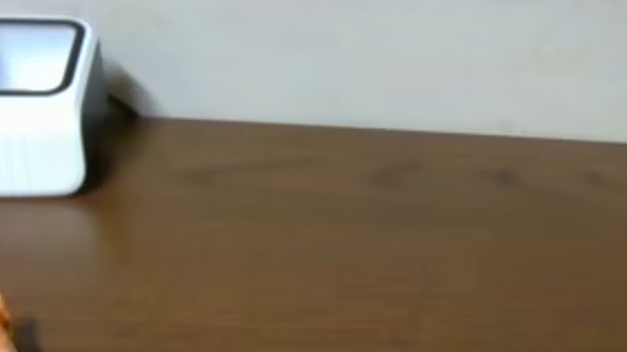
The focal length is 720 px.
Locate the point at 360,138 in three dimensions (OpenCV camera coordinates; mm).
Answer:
(40, -31, 604)

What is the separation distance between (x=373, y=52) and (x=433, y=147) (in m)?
0.091

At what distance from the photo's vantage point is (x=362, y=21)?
0.585 m

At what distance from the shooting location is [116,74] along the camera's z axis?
0.629 m

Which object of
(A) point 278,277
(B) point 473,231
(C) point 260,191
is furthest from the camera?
(C) point 260,191

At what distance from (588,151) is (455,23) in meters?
0.154

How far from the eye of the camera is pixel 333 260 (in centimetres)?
44.1

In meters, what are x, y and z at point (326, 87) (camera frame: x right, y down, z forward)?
(0.014, -0.072, 0.612)

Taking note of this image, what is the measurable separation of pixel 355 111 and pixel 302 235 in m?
0.182

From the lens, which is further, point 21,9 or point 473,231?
point 21,9

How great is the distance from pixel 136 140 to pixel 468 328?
13.10 inches

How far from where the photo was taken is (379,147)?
59.0 cm

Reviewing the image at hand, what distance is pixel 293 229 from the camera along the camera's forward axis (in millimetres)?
475

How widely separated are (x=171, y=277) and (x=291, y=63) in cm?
24.1

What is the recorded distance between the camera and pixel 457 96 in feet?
1.969

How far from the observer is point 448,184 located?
0.528 m

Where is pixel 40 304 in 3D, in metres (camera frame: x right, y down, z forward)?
(-0.141, 0.069, 0.408)

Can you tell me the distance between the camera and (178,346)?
14.65 inches

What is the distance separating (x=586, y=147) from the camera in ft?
1.934

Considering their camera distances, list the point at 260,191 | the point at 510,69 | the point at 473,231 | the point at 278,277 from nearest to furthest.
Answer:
the point at 278,277 → the point at 473,231 → the point at 260,191 → the point at 510,69

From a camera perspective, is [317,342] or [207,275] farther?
[207,275]

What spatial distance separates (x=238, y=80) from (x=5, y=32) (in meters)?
0.165

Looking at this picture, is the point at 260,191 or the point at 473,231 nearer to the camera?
the point at 473,231
